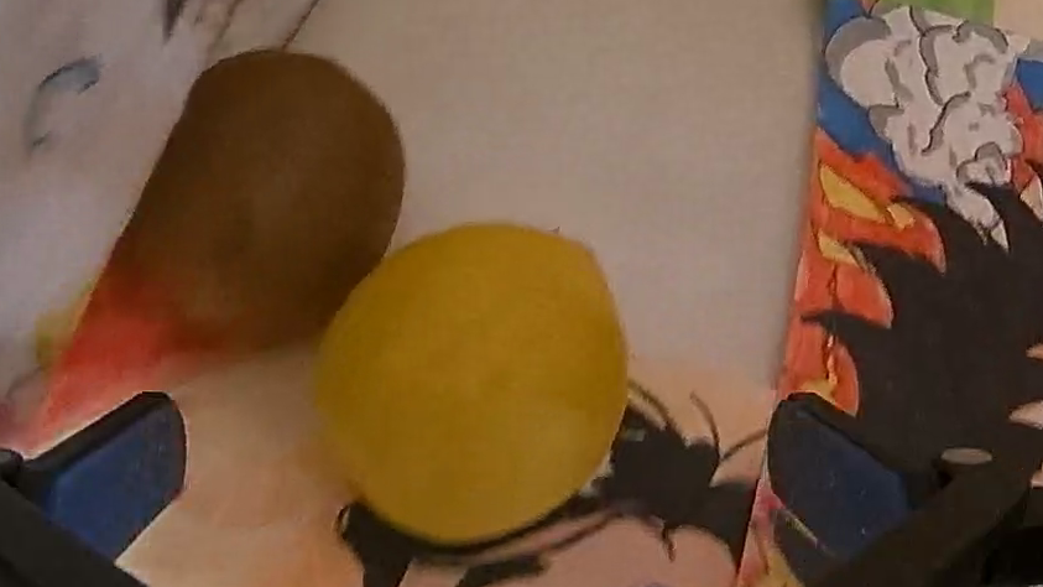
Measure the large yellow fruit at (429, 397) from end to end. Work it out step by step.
True size ≈ 5.5 cm
Edges: (326, 432), (621, 333)
Apparent size = √((621 − 326)² + (432 − 333)²) = 311 px
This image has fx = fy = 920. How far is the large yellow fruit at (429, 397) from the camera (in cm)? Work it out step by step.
Depth = focal length × true size ÷ apparent size = 920 × 5.5 ÷ 311 = 16.3 cm
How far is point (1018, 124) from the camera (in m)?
0.228
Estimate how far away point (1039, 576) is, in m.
0.077
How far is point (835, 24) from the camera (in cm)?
24.7
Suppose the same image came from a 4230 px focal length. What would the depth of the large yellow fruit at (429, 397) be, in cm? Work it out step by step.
Depth = focal length × true size ÷ apparent size = 4230 × 5.5 ÷ 311 = 74.8 cm
